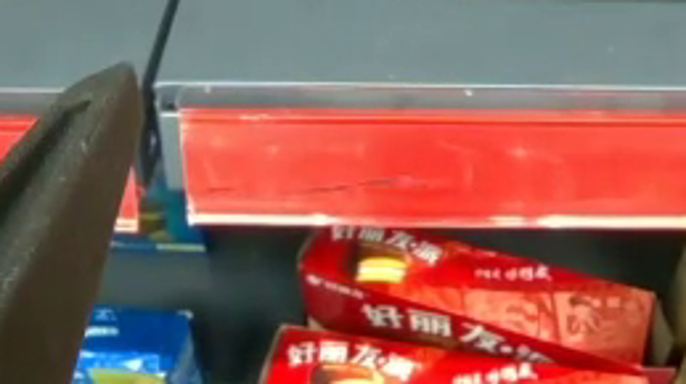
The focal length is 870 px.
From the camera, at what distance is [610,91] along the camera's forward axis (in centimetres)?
28.3

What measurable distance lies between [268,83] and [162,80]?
0.117ft

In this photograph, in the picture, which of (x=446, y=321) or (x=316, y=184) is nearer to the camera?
(x=316, y=184)

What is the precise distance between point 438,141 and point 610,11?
0.261 feet

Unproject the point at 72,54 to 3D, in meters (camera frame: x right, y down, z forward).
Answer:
(-0.092, -0.048, 0.306)

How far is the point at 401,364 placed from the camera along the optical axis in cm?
53.4

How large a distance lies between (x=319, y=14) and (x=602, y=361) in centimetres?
32.0

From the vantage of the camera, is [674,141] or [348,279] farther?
[348,279]

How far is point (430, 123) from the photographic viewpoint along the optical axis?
29.5 cm

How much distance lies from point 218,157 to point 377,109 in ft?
0.193

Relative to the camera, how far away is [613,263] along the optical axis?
0.623 m

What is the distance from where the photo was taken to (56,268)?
9.7 centimetres

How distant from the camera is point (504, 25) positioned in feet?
0.997

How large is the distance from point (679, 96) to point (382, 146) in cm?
10.2

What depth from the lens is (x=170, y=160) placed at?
12.22 inches

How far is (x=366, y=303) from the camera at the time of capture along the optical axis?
0.569 m

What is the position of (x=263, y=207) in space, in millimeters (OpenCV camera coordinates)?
(-28, 5, 324)

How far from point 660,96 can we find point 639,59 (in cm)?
1.6

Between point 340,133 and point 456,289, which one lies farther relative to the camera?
point 456,289

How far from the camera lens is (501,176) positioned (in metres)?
0.306

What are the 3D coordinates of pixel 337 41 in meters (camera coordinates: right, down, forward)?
(-0.001, -0.053, 0.303)
